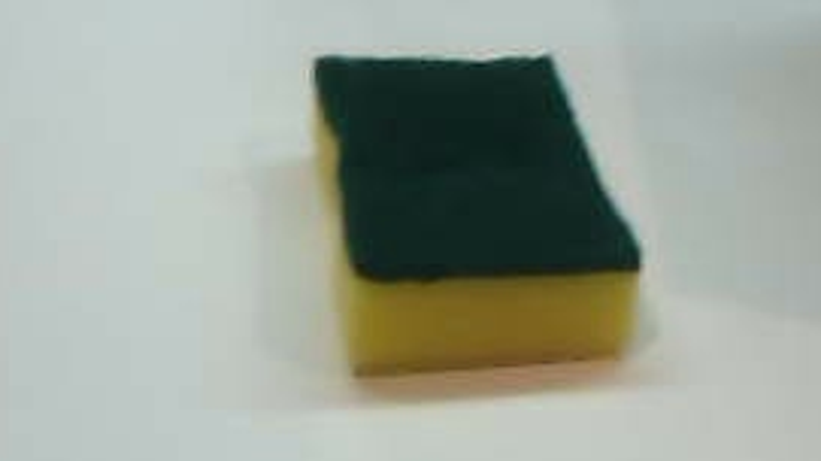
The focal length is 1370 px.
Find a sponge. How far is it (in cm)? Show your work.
Location: (486, 244)
Edges: (341, 216), (607, 198)
Span in the image = sqrt((607 - 341)**2 + (216 - 198)**2) = 267 px
Physical span ~ 6.6 cm
Depth = focal length * physical span / span in the image = 1370 * 6.6 / 267 = 33.9 cm
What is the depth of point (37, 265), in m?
0.344
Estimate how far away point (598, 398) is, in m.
0.328
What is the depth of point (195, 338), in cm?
32.8
